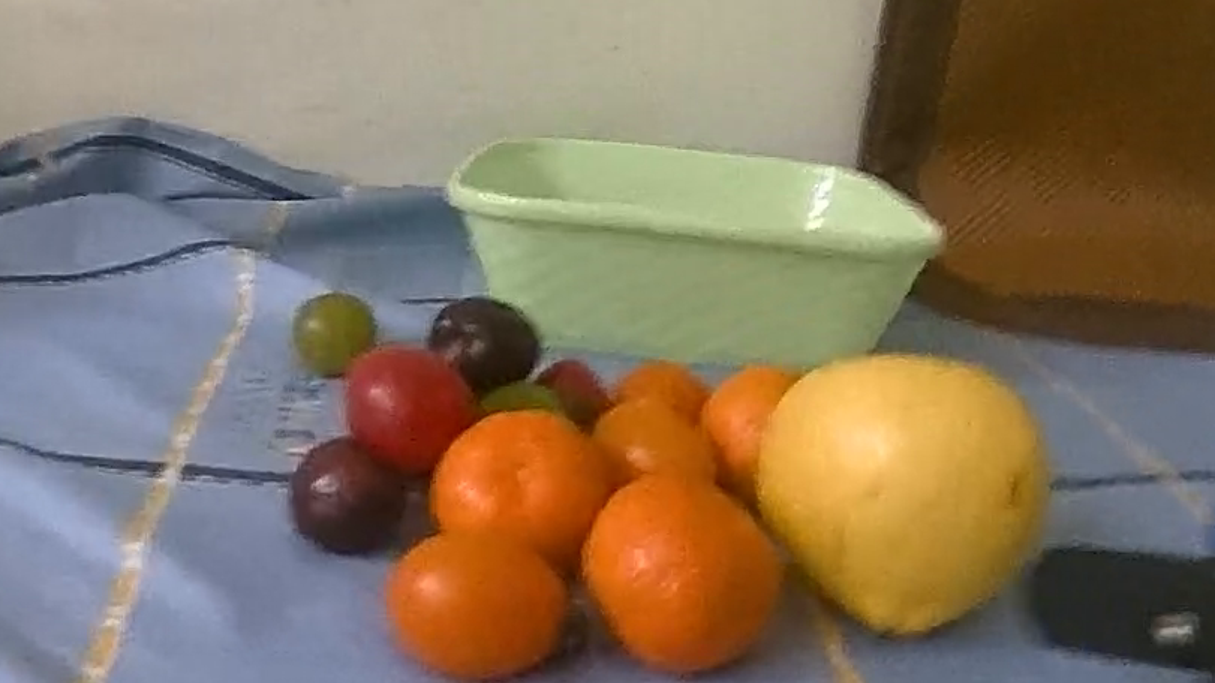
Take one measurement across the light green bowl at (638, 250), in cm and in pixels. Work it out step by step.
Real span ≈ 15.6 cm
Edge pixels: (469, 232), (915, 280)
Span in the image = √((915 - 469)² + (280 - 232)²) = 449 px
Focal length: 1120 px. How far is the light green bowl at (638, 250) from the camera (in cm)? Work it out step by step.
Depth = focal length · real span / span in the image = 1120 · 15.6 / 449 = 38.9 cm
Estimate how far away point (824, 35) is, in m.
0.518
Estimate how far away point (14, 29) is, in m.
0.465
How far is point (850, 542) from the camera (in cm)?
23.0
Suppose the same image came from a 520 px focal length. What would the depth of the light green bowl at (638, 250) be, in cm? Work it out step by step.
Depth = focal length · real span / span in the image = 520 · 15.6 / 449 = 18.1 cm
